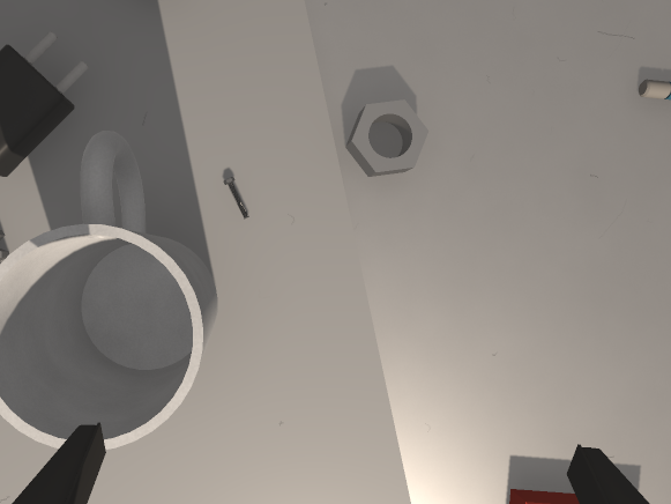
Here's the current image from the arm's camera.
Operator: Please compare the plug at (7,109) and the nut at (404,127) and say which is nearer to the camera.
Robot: The plug, by the look of it.
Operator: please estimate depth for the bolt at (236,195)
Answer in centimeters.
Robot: Roughly 28.2 cm from the viewpoint.
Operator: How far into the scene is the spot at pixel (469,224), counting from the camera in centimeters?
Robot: Approximately 30.5 cm.
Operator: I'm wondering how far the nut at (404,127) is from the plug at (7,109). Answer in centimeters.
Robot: About 17.9 cm.
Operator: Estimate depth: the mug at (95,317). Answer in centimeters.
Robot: 27.0 cm or so.
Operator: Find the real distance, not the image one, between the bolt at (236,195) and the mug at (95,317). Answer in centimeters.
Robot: roughly 8.7 cm
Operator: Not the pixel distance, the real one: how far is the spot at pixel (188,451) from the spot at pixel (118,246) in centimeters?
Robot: About 10.3 cm apart.
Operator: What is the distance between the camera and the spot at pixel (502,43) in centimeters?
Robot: 30.8 cm, roughly.
